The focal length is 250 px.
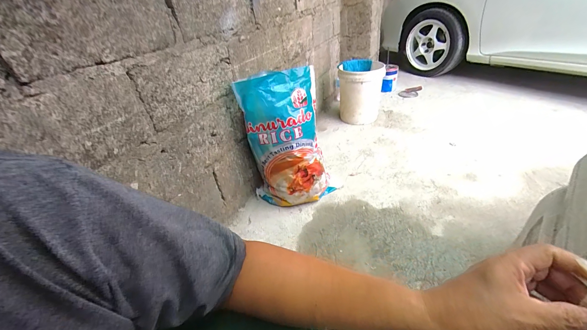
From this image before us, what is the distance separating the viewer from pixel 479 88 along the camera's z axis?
215.6 centimetres

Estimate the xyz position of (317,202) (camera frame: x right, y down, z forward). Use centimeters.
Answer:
(11.6, 18.3, 121.7)

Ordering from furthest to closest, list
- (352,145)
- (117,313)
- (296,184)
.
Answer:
1. (352,145)
2. (296,184)
3. (117,313)

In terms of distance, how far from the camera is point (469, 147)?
4.746ft

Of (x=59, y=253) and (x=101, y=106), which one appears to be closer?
(x=59, y=253)

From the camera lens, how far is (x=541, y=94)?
1901mm

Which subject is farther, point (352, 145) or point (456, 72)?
point (456, 72)

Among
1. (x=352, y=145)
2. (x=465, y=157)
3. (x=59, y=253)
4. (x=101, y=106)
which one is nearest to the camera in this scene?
(x=59, y=253)

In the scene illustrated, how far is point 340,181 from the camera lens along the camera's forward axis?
1.312 m

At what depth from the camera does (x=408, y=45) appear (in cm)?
243.9

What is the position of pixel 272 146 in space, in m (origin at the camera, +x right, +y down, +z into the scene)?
(-0.088, -0.075, 1.038)

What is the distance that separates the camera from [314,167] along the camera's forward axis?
3.655 ft

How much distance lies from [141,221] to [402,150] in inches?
59.04

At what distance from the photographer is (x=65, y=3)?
529 millimetres

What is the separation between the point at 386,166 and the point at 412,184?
0.608ft

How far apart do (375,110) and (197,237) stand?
69.39 inches

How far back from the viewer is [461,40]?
6.978ft

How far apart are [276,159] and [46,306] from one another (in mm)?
931

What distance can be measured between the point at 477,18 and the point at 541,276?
7.929 feet

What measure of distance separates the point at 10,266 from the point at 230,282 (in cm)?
20.5

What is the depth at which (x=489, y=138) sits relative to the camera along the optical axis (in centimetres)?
156.3

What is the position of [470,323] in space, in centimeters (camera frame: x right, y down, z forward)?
(15.1, 13.5, 21.5)

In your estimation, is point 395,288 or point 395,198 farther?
point 395,198
